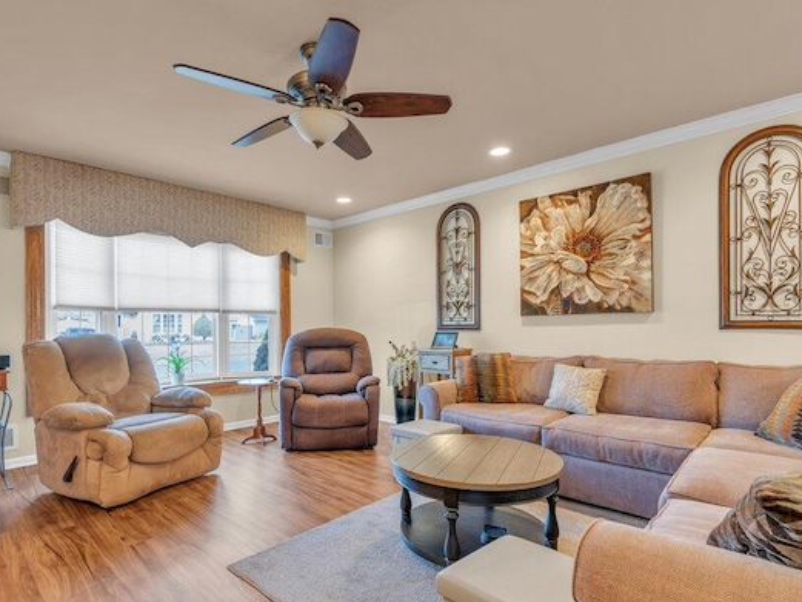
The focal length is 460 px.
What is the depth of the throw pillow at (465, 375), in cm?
397.7
